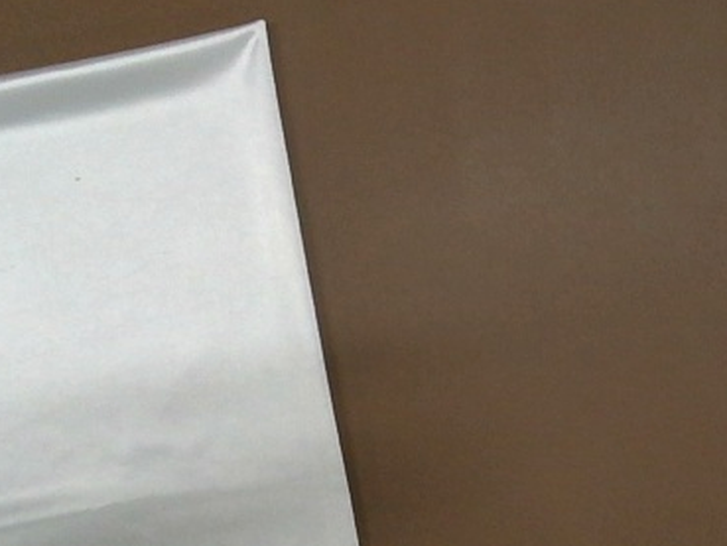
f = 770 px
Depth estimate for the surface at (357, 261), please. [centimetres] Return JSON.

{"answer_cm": 57.0}

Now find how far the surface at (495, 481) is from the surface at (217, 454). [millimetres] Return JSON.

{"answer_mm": 211}

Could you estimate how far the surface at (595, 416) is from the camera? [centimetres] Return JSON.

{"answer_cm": 55.1}

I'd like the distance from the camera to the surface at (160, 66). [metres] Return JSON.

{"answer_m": 0.578}

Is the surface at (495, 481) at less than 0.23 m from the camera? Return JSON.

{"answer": false}

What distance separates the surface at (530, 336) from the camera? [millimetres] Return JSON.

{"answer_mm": 556}

